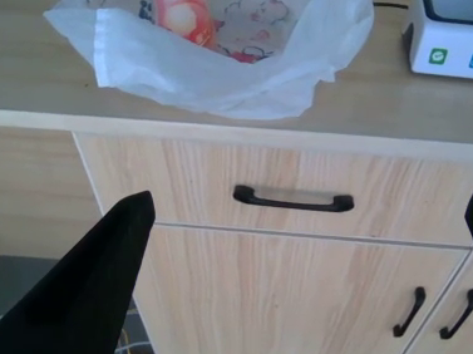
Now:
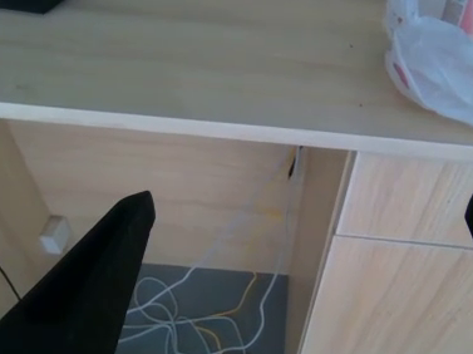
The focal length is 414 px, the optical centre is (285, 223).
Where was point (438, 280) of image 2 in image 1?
[233, 265]
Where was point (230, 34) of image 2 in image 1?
[2, 22]
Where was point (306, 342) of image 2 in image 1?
[148, 331]
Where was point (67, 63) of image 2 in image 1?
out of view
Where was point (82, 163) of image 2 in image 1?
out of view
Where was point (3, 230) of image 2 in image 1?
out of view
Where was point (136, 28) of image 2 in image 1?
out of view
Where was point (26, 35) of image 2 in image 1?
out of view
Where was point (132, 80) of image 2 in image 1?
out of view
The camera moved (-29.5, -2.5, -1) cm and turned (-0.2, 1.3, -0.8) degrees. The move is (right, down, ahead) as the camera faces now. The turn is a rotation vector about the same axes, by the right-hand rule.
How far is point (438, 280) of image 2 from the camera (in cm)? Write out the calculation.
Same point in image 1: (233, 265)
Lens distortion: small
Without the rotation = (233, 265) rotated by (0.2, -1.3, 0.8) degrees = (223, 263)
Shift in x = 223 - 438 = -215 px
Pixels from centre = 223 - 285 = -62 px
Depth = (focal length · move right - pixels from centre · move ahead) / shift = (414 · (-29.5) - (-62) · (-1)) / (-215) = (-12213 - 62) / (-215) = -12275 / (-215) = 57.1 cm
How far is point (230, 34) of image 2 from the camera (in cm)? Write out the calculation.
Same point in image 1: (2, 22)
Lens distortion: too large to triangulate
Estimated depth ≈ 51.0 cm
